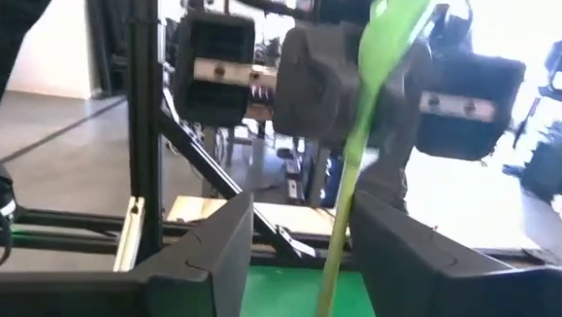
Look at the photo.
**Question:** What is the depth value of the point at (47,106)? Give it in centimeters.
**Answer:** 342.8 centimeters.

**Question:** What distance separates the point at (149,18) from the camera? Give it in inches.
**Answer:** 14.1 inches.

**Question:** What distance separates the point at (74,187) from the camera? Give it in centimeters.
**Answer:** 204.1 centimeters.

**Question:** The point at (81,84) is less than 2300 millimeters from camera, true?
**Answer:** No.

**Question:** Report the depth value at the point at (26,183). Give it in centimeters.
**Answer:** 200.3 centimeters.

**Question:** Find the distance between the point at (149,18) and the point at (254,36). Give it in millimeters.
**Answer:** 248 millimeters.

